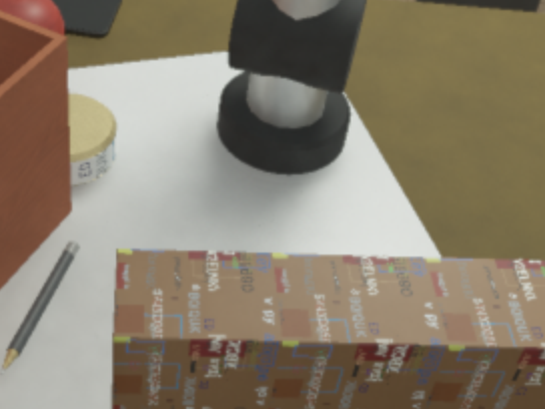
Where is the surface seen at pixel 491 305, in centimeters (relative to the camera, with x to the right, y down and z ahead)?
(10.2, 4.7, 47.3)

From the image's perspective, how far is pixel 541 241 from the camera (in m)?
0.798

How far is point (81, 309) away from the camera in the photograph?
69.0 centimetres

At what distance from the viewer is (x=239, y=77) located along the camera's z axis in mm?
843

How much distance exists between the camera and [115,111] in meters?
0.844

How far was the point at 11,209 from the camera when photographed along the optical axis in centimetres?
65.8

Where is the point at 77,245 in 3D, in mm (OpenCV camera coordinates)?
(-147, 31, 720)

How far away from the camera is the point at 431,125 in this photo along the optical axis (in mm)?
883

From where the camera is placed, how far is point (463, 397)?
48.5 centimetres

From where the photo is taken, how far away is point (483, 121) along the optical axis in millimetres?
896
